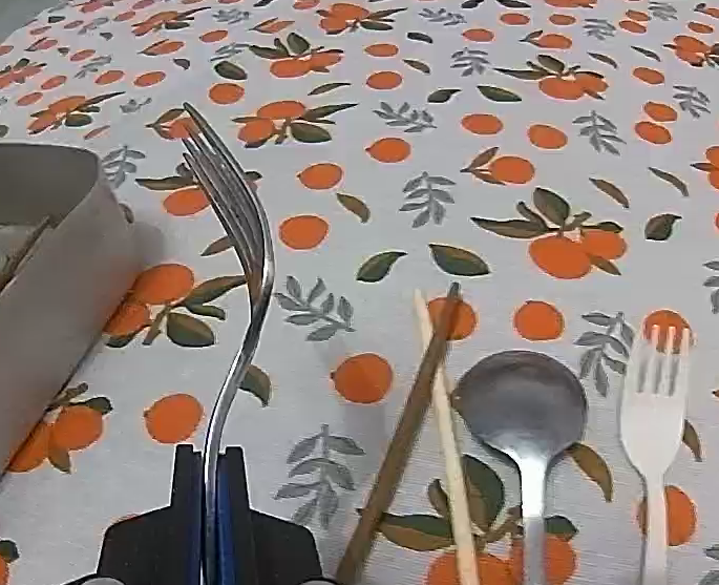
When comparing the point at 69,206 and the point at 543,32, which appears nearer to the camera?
the point at 69,206

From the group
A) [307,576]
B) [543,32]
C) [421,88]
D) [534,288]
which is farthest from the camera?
[543,32]

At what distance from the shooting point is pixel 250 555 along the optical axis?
0.286ft

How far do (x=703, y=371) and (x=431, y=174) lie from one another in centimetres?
15.2

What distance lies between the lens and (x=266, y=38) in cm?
42.5

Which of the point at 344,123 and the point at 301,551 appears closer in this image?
the point at 301,551

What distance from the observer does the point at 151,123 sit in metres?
0.357

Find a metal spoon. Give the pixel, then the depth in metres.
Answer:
[522, 420], 0.203 metres

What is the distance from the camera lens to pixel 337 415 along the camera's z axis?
8.48 inches

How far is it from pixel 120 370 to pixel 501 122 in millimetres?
226

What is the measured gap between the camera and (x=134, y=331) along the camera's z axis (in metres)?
0.247

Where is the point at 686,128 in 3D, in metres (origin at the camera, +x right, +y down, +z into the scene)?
(0.186, -0.088, 0.319)

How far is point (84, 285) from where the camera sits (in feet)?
0.755

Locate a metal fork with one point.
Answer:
(249, 273)

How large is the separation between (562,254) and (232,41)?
11.42 inches

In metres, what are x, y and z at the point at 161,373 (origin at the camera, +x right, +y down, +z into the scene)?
(-0.073, 0.030, 0.232)

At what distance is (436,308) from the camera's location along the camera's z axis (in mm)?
245

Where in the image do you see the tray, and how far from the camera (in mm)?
(2, 410), 197 mm

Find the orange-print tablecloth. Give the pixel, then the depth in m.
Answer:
[632, 126], 0.321 m

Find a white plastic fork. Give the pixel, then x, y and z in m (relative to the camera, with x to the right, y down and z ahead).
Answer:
[658,420], at (0.104, 0.042, 0.202)

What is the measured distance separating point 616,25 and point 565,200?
214 mm

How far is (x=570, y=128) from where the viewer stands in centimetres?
32.2
